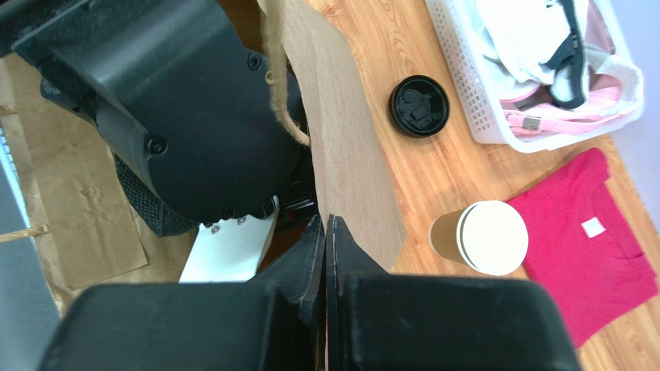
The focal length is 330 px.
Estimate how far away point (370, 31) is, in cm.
51.7
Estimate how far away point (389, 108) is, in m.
0.503
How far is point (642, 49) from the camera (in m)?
0.518
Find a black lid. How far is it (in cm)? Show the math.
Pixel: (418, 98)
Endpoints: (398, 85), (441, 128)
Span in pixels = sqrt((441 - 398)**2 + (128 - 85)**2) = 61 px
Physical span ~ 8.9 cm
Distance = focal length * physical span / span in pixels = 330 * 8.9 / 61 = 48.1 cm
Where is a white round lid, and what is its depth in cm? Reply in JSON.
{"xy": [493, 231], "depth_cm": 39.3}
